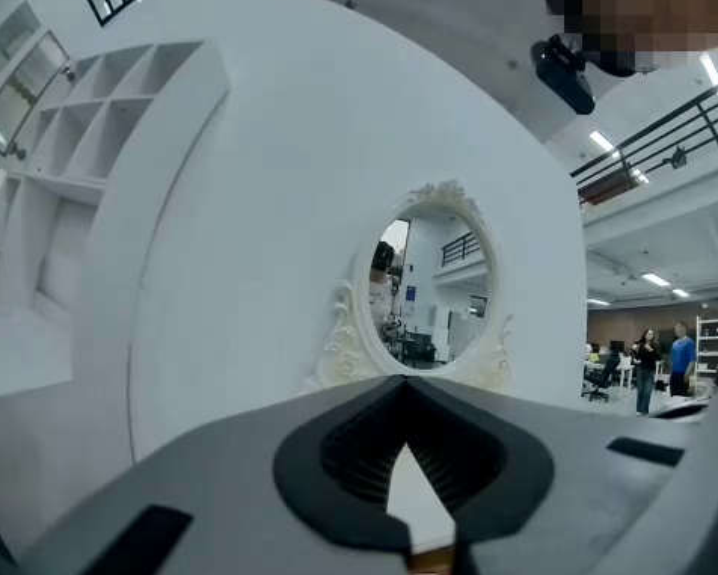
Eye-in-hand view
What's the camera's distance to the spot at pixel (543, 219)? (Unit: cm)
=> about 81.7 cm
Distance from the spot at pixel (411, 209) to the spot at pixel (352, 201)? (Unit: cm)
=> about 20.0 cm
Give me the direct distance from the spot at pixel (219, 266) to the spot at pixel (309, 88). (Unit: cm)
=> about 78.9 cm
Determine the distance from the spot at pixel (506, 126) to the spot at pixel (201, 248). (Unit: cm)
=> about 146.1 cm
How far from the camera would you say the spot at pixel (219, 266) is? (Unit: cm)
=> about 69.1 cm
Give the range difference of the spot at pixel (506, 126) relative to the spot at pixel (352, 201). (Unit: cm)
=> about 11.9 cm
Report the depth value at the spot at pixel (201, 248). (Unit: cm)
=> about 69.0 cm
